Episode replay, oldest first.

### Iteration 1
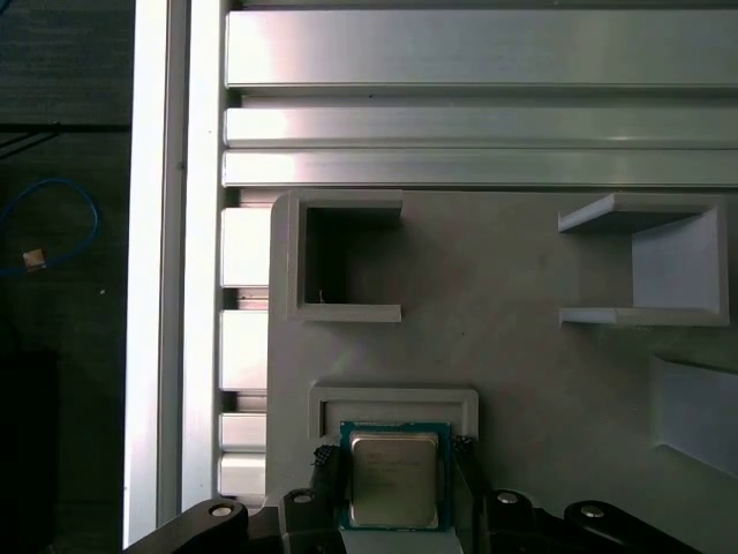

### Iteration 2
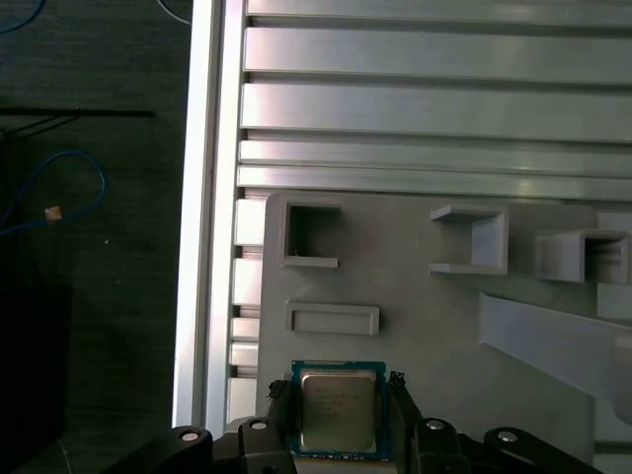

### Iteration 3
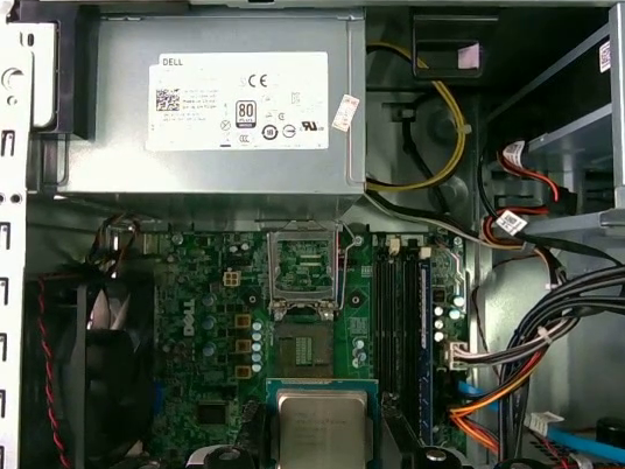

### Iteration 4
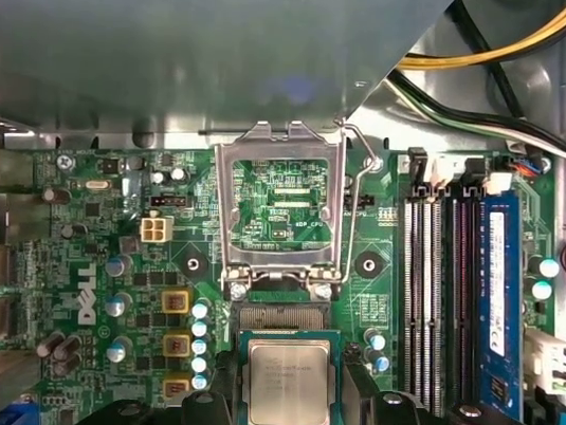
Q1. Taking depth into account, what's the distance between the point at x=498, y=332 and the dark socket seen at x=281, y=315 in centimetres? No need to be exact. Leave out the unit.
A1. 8

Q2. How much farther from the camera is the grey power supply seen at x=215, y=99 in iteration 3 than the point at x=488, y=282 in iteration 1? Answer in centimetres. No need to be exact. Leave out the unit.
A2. 3

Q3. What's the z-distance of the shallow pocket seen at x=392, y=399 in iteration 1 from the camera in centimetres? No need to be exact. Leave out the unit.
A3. 16

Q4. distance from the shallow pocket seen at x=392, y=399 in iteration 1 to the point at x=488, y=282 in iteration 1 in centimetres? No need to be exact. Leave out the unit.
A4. 6

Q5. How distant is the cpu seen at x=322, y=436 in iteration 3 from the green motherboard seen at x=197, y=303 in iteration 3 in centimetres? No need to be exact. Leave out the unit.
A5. 20

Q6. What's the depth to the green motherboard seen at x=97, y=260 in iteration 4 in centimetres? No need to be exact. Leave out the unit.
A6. 18

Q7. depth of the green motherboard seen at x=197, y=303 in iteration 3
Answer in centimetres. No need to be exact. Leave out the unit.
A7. 34

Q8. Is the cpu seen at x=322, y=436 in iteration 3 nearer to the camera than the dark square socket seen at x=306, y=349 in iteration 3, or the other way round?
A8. cpu

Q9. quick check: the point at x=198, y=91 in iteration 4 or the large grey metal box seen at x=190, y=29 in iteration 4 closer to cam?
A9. large grey metal box seen at x=190, y=29 in iteration 4

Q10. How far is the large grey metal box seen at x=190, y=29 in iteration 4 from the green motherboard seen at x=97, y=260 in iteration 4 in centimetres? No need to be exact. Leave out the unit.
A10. 13

